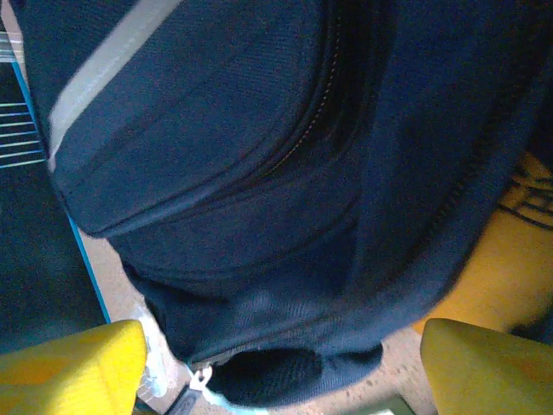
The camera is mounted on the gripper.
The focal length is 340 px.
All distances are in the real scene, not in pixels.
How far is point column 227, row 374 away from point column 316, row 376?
1.7in
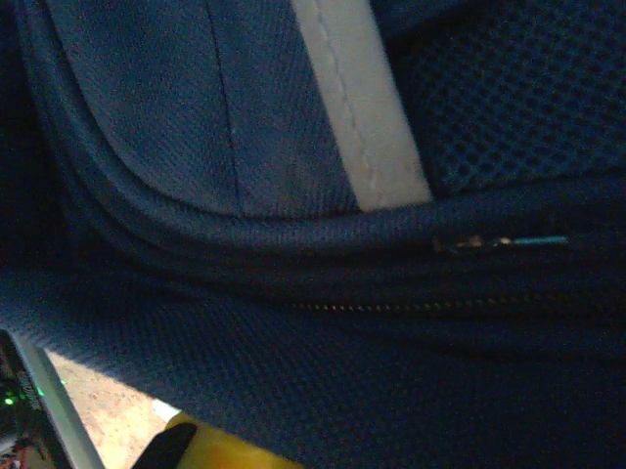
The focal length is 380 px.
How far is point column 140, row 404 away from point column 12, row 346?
7.9in
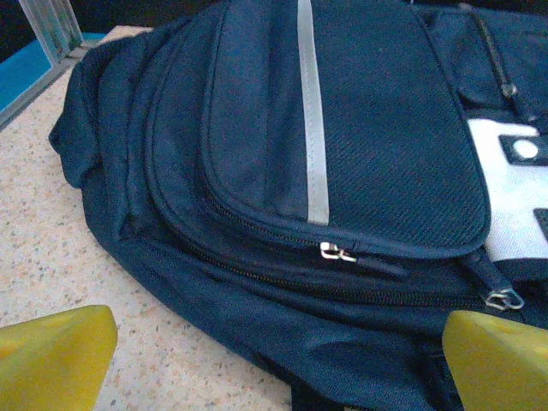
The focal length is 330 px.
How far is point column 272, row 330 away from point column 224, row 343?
1.0in
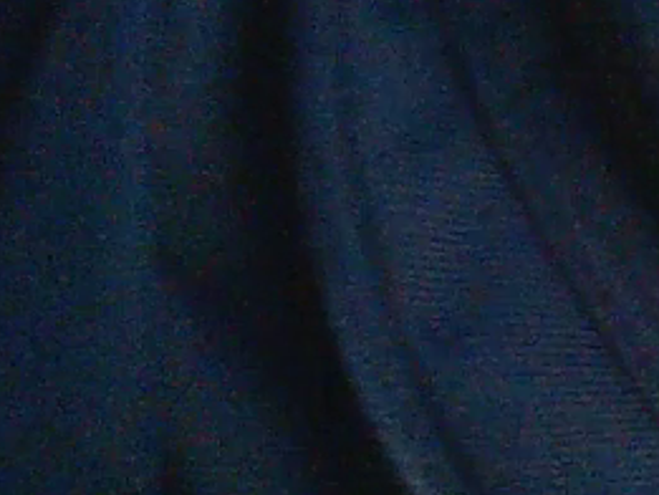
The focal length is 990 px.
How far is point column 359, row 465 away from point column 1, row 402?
1.5in
